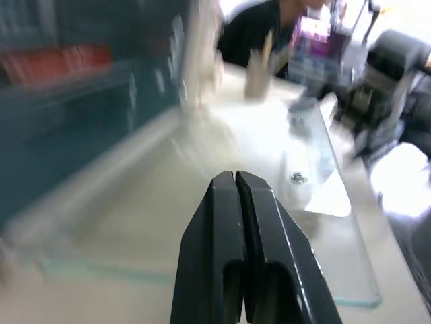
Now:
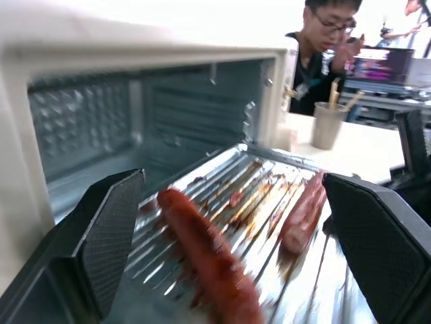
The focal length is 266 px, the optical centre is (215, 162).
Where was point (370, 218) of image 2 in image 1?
on the gripper
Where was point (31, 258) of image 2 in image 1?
on the gripper
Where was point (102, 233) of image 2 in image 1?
on the gripper
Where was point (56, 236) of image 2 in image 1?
on the gripper
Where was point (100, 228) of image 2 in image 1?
on the gripper
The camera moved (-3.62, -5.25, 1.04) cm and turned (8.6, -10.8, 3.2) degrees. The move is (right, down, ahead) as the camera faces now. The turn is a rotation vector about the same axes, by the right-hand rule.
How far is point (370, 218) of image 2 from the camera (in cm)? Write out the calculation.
Match in image 1: it moves with the camera, so can't triangulate
Estimated depth ≈ 7.5 cm
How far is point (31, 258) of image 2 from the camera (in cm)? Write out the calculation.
Match in image 1: it moves with the camera, so can't triangulate
Estimated depth ≈ 5.8 cm
